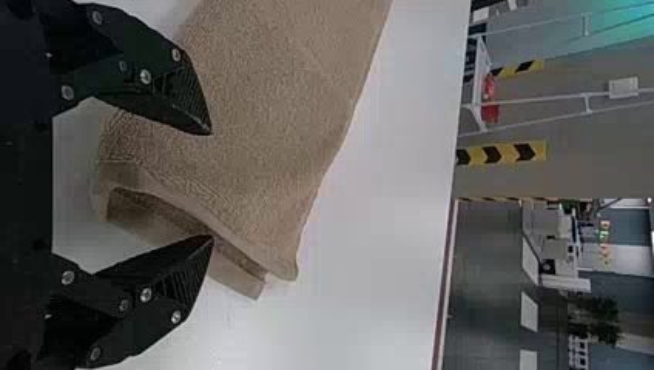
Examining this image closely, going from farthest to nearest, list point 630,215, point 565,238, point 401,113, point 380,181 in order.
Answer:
point 630,215
point 565,238
point 401,113
point 380,181

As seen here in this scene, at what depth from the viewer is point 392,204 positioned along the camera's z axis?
1.422 ft

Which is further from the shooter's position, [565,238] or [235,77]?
[565,238]

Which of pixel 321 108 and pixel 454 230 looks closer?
pixel 321 108

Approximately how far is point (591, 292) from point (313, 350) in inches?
558.25

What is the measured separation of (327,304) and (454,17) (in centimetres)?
61.8

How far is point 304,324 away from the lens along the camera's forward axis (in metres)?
0.297

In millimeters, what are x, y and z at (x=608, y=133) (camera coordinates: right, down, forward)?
(1512, -275, 1814)

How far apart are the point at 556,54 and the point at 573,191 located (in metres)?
0.960

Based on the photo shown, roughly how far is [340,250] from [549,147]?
2.111 meters

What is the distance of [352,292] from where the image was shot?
35.7cm

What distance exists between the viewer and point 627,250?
1050.1 cm

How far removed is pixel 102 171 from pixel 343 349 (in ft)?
0.910

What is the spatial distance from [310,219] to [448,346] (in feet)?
10.029

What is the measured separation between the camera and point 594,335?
11.082m

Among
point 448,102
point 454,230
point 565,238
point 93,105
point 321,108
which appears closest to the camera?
point 93,105

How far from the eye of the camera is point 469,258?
344.8 cm

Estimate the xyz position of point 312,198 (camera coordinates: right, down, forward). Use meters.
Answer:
(-0.017, 0.013, 0.296)

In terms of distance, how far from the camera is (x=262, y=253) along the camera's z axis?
244 mm

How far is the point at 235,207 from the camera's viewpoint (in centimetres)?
22.6

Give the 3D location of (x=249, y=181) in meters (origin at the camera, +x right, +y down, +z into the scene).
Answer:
(-0.059, -0.002, 0.239)

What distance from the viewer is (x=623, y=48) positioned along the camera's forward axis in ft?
6.398

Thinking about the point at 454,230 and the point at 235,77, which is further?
the point at 454,230
